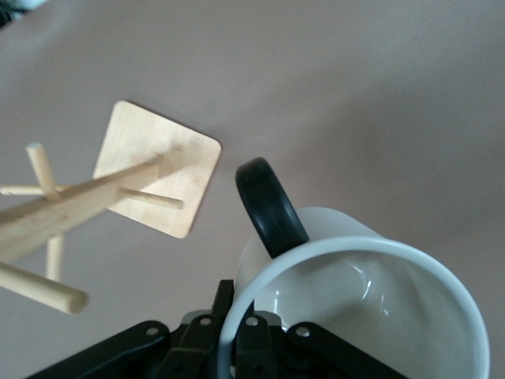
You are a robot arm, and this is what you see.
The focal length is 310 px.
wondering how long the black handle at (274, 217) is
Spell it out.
four centimetres
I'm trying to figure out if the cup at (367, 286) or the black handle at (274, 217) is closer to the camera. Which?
the black handle
